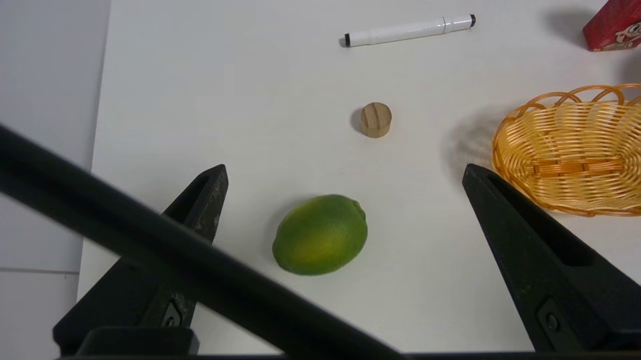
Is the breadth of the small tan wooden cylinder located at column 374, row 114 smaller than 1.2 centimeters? no
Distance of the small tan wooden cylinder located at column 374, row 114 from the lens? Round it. Roughly 33 centimeters.
